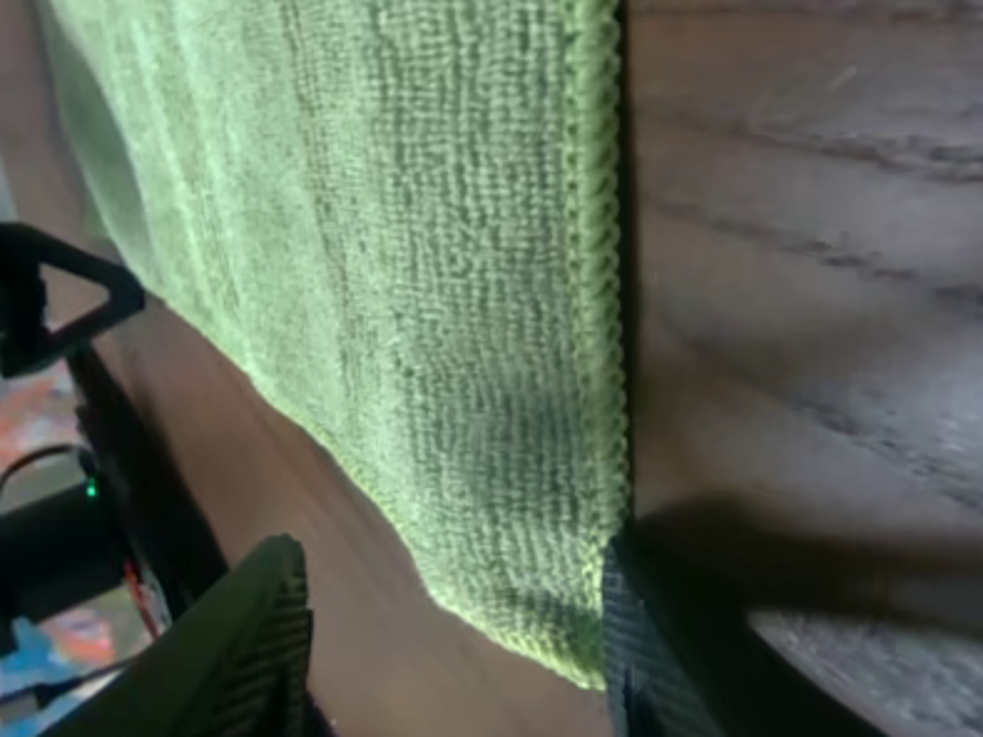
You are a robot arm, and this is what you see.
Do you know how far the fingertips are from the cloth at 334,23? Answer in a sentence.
The cloth at 334,23 is located 73 millimetres from the end effector's fingertips.

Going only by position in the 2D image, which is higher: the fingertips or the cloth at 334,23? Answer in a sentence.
In the 2D image, the cloth at 334,23 appears higher than the fingertips.

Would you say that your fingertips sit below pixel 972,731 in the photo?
No.

